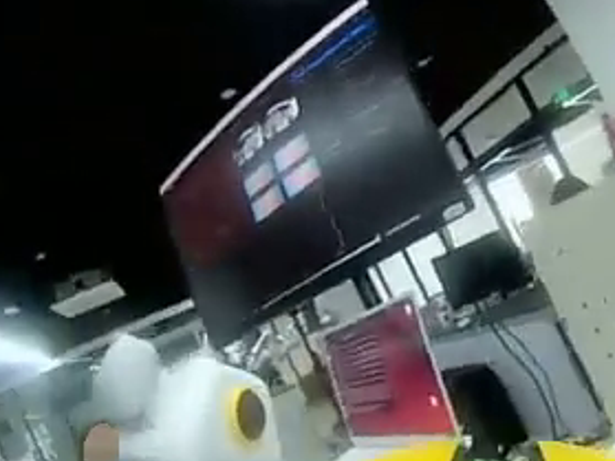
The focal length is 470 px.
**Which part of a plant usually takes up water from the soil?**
The roots

**i need the depth for the spot at pixel (x=488, y=259)
Measure in m.**
around 2.8 metres

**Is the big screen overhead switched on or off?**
Switched on

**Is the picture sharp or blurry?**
Blurry

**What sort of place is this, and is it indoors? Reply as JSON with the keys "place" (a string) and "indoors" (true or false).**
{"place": "office or lab", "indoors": true}

**What distance separates the spot at pixel (x=285, y=3) from the camera? Measure in m.**
around 2.4 metres

